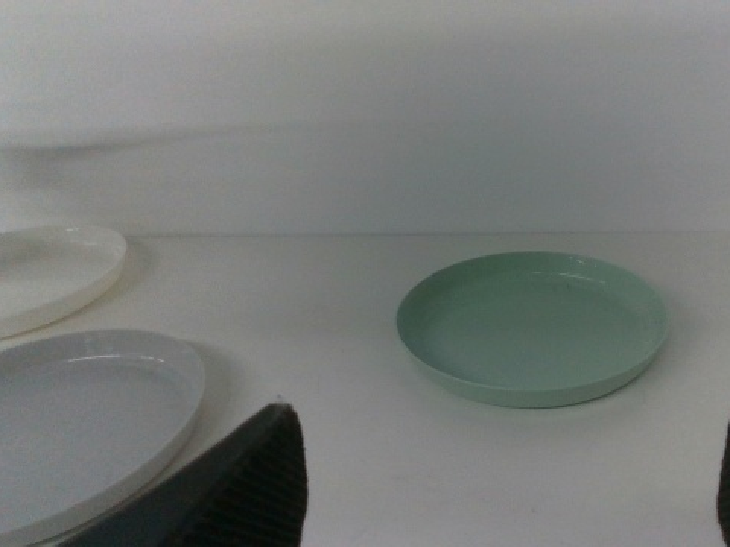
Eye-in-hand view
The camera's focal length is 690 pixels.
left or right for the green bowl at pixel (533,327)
right

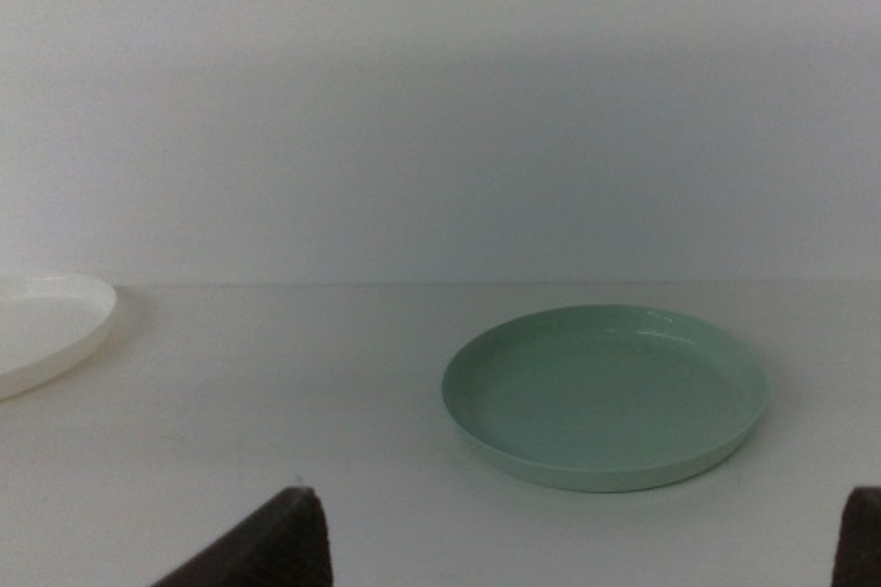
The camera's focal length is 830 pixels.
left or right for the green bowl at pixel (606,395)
right

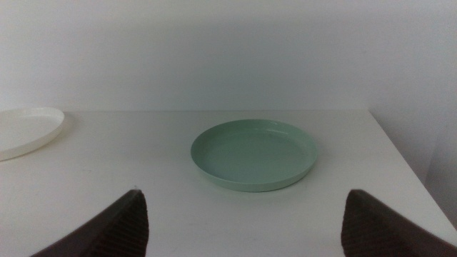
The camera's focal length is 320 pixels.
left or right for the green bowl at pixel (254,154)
right

